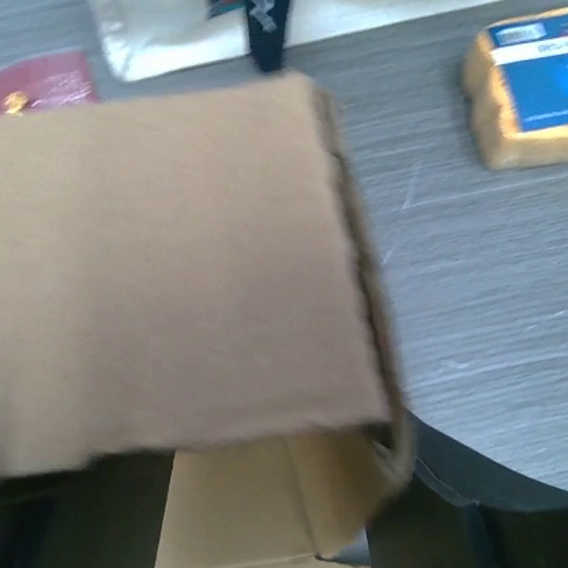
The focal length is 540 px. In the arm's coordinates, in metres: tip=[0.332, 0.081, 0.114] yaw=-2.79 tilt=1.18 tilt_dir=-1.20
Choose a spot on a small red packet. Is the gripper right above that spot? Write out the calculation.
Small red packet: pixel (42, 82)
Where the gripper would land: (277, 432)
Error right in the image ≈ -0.130 m
Error up in the image ≈ 0.191 m
Image right, in the arm's axes = (cos(yaw), sin(yaw)) = (cos(-2.79), sin(-2.79)) = (-0.939, -0.344)
Image up, in the arm's axes = (-sin(yaw), cos(yaw)) = (0.344, -0.939)
Move = error right × image right + error up × image up = -0.130 × (-0.939, -0.344) + 0.191 × (0.344, -0.939) = (0.188, -0.135) m
New position = tip + move = (0.332, 0.081) + (0.188, -0.135) = (0.520, -0.054) m
Length of the move = √(0.188² + (-0.135)²) = 0.231 m
Lined up (within 0.02 m)? 0.231 ≥ 0.02, so no
